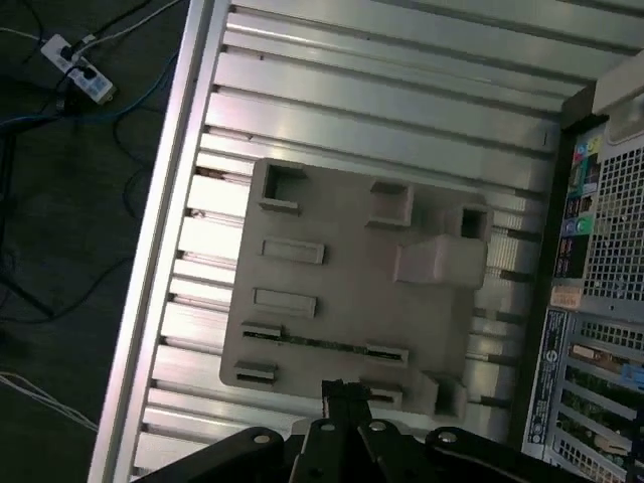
How much farther point x=36, y=416 is than point x=585, y=125 from the camera: 32.6 inches.
Seen from the camera, the power strip seen at x=76, y=73 lies further off than point x=281, y=274 by about 31.3 inches.
The distance of point x=499, y=45 from the power strip seen at x=76, y=73 is about 48.0 inches.
Point x=295, y=121 is at a depth of 14.7 inches.
Comparing point x=63, y=445 with point x=499, y=45, the nearer to the camera is point x=499, y=45.
